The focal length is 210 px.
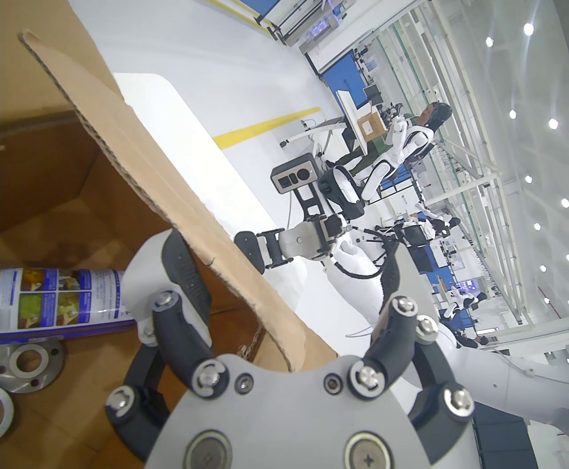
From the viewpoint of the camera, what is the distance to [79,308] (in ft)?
0.587

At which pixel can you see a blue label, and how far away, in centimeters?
(62, 302), 17.1 centimeters

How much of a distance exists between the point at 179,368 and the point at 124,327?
0.753 ft

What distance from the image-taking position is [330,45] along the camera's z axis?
16.025 feet

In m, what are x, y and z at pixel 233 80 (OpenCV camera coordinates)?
(-0.552, -1.521, 2.023)

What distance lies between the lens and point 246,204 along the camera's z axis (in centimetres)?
51.3

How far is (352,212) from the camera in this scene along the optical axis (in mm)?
2579

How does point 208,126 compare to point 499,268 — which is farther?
point 499,268

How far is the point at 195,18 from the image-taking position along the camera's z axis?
6.139 feet

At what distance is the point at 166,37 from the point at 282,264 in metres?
2.122

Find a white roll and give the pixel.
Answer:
(7,411)

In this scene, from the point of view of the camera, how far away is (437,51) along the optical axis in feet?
16.849

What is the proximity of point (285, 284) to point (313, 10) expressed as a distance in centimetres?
534.2

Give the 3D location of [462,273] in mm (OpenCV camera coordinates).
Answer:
(4814, 1086, 5733)

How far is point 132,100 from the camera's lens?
1.200ft

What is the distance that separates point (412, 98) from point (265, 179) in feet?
21.996

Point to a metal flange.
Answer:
[27,364]

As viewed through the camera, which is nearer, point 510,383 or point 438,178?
point 510,383

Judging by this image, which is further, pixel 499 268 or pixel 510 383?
pixel 499 268

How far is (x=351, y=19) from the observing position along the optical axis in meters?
4.466
